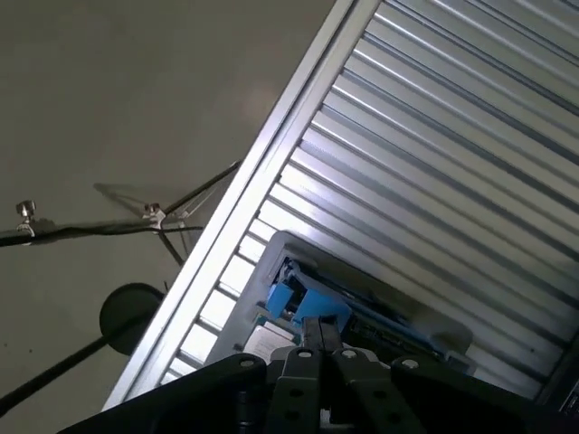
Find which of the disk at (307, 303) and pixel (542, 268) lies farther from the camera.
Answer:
pixel (542, 268)
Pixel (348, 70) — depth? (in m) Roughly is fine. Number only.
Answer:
0.34
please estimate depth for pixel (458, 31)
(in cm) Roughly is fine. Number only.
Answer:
34
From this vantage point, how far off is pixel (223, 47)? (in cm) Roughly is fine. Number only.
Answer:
115
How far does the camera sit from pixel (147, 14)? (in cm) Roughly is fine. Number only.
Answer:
116
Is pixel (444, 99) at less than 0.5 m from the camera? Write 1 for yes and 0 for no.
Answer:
1
